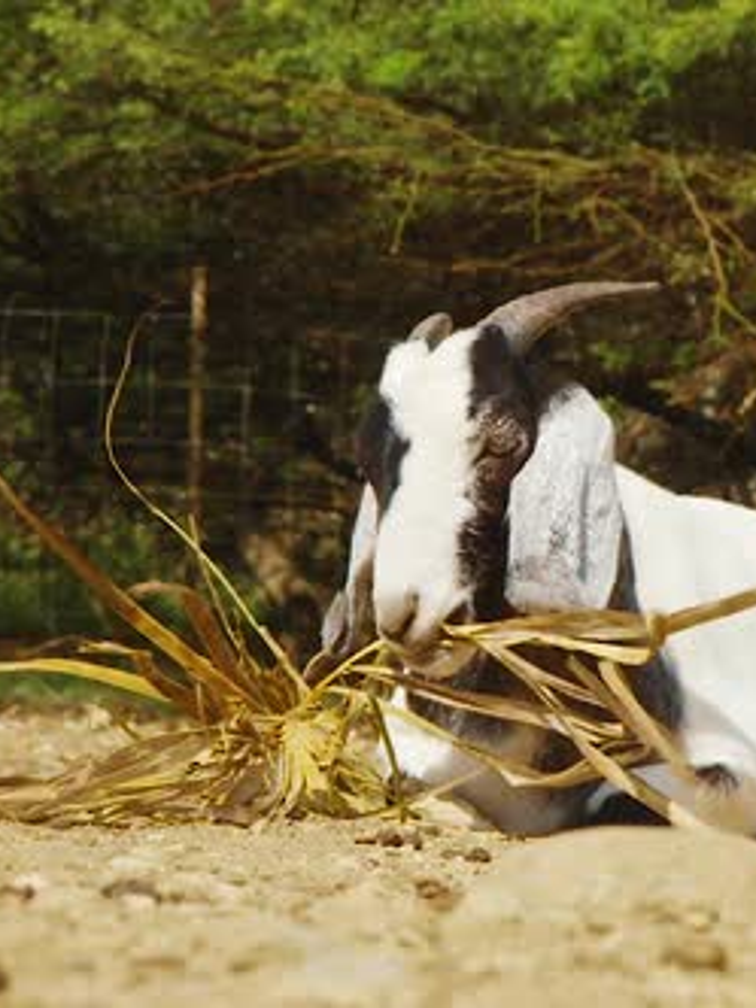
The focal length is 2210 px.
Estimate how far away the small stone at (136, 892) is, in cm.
266.0
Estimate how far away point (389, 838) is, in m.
3.80
